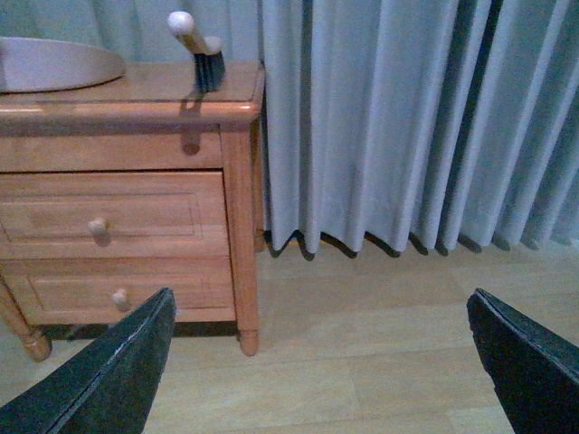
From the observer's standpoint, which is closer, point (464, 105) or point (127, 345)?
point (127, 345)

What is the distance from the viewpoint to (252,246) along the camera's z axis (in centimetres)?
58.6

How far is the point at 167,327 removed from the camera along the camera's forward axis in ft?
0.317

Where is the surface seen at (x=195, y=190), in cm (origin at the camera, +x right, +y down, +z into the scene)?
(-13.7, -4.5, 52.8)

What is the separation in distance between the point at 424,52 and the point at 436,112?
13.2 cm

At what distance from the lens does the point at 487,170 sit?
2.864ft

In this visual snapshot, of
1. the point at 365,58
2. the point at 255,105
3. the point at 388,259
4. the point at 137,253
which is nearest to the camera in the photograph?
the point at 255,105

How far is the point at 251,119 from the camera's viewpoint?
0.469m

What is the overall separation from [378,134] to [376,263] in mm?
370

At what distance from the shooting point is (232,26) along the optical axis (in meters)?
0.731

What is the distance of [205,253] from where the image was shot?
58.5cm

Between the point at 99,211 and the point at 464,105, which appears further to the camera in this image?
the point at 464,105

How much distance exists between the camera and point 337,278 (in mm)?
962

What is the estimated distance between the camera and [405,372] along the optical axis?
2.336 ft

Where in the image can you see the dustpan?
(54, 65)

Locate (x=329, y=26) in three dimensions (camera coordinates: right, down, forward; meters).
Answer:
(0.080, -0.386, 0.709)

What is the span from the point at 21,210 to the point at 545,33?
994mm
